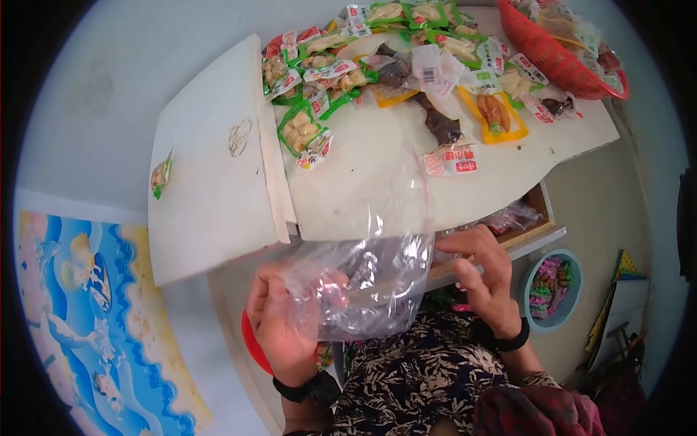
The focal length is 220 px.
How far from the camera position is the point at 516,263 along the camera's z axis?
78.4 centimetres

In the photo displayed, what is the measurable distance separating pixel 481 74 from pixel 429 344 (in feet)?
1.52

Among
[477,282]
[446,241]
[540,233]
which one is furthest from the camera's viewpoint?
[540,233]

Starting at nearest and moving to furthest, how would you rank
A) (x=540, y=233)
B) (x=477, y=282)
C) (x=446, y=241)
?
(x=477, y=282) → (x=446, y=241) → (x=540, y=233)

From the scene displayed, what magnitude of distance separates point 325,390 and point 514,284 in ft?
3.22

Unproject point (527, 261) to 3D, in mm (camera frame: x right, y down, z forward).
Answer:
(748, 157, 754)

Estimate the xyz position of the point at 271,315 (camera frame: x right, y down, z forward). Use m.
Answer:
(-0.068, 0.073, 0.162)

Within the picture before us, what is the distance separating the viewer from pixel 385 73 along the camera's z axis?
0.27m

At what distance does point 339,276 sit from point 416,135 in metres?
0.23

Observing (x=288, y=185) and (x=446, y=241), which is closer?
(x=446, y=241)

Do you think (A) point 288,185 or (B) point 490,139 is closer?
(B) point 490,139

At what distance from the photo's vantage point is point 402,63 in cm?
25.6

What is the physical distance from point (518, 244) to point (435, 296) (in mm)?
202

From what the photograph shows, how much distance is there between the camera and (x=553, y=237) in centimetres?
27.0

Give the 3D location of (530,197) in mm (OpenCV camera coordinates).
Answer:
(341, -54, 337)

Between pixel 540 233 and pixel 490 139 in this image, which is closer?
pixel 490 139

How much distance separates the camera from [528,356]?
8.81 inches

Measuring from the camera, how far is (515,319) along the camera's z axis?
234 mm

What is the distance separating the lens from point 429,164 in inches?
11.41

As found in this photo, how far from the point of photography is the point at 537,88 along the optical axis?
0.24 m

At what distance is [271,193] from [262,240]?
5.2 centimetres

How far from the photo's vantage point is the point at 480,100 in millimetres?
270

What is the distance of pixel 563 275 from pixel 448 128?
98.0cm
